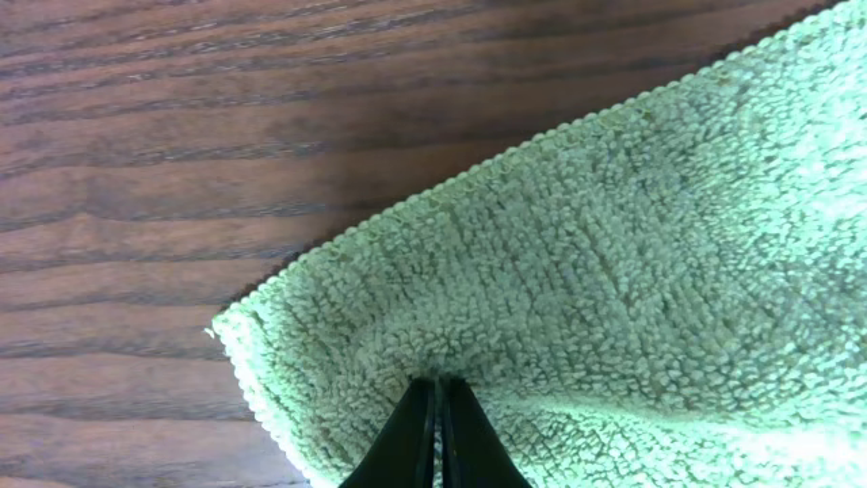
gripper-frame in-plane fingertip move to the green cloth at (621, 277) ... 3.8cm to the right; 2.8cm up
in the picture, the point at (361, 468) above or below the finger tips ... below
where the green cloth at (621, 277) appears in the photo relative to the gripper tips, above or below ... above
